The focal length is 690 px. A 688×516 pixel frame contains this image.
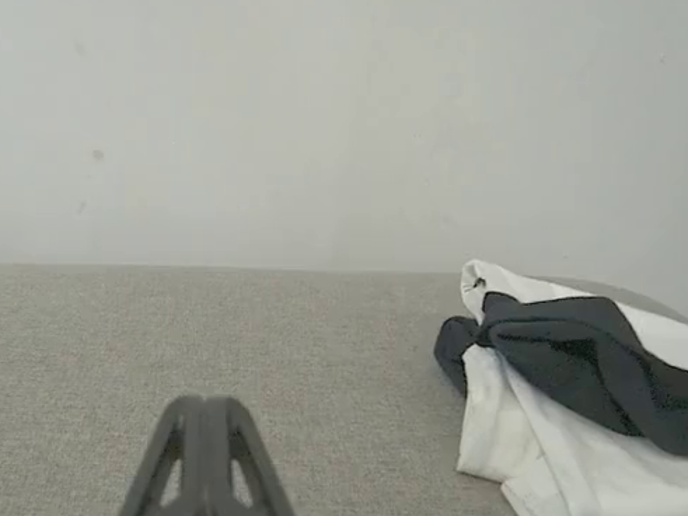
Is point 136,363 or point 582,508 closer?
point 582,508

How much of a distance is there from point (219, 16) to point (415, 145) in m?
0.20

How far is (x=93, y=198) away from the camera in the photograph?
24.16 inches

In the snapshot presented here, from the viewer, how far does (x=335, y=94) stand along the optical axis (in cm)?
61.1

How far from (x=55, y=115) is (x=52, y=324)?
0.893 ft

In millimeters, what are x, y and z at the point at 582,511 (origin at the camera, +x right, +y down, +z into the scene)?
(87, 94, 267)

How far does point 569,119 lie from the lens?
0.65 metres

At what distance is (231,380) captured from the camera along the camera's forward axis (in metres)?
0.35

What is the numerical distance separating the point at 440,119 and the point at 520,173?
9.1 cm

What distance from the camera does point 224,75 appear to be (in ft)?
1.93

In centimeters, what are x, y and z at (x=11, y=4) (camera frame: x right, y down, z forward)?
(-26.6, -20.5, 53.6)

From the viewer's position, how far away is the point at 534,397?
0.32 m

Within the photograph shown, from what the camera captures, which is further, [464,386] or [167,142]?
[167,142]

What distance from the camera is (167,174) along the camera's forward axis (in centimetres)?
61.6

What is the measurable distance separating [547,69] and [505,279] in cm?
30.4

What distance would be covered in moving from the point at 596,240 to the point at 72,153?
492 mm

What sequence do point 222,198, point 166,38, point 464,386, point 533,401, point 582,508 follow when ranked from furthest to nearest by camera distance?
1. point 222,198
2. point 166,38
3. point 464,386
4. point 533,401
5. point 582,508

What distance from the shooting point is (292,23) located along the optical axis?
1.907 feet

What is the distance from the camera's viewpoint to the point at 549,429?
0.30 meters

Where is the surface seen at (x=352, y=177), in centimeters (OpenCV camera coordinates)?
(0.5, -7.1, 64.6)

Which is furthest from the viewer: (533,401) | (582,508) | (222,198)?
(222,198)

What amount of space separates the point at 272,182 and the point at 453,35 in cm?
19.0
